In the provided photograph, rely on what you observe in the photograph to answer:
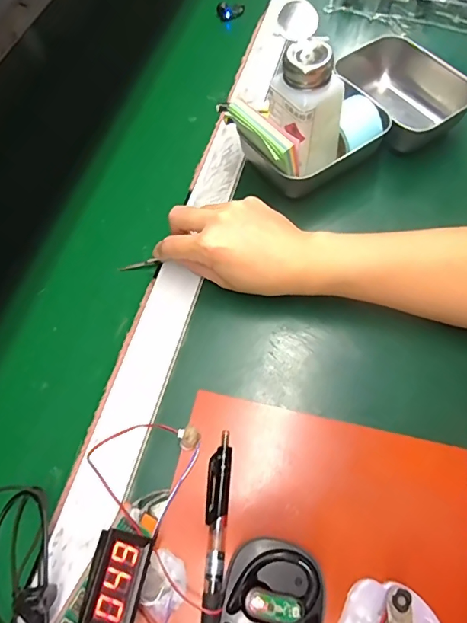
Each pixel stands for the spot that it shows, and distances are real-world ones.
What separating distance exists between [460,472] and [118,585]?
0.768 feet

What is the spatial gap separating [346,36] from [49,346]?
1.777 feet

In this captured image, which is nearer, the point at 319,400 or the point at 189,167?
the point at 319,400

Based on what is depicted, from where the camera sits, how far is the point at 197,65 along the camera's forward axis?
56.6cm

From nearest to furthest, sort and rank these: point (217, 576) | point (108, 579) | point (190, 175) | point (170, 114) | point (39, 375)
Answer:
point (108, 579) → point (217, 576) → point (39, 375) → point (190, 175) → point (170, 114)

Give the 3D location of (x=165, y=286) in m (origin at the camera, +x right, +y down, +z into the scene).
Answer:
(-0.062, -0.023, 0.409)

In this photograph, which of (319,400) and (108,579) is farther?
(319,400)

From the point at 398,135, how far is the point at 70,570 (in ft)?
1.546

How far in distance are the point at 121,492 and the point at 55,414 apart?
86 mm

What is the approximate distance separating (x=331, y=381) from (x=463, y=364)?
0.110 m

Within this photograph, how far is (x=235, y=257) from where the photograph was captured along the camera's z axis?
35.2cm

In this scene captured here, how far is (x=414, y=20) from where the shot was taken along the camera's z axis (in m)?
0.573

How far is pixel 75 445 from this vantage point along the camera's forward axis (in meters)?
0.358

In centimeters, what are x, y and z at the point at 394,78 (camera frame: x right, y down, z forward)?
(18.4, -26.7, 50.0)

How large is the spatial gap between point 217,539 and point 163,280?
21.5cm

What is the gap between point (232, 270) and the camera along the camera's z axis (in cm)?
35.8

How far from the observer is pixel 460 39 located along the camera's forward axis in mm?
564

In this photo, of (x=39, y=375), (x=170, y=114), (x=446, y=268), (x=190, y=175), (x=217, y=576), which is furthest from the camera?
(x=170, y=114)

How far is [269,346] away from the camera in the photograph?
14.99 inches

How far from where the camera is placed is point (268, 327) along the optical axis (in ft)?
1.271

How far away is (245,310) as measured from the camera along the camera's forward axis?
0.392m

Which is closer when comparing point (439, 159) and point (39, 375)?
point (39, 375)

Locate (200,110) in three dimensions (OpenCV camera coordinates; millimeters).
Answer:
(-38, -233, 510)
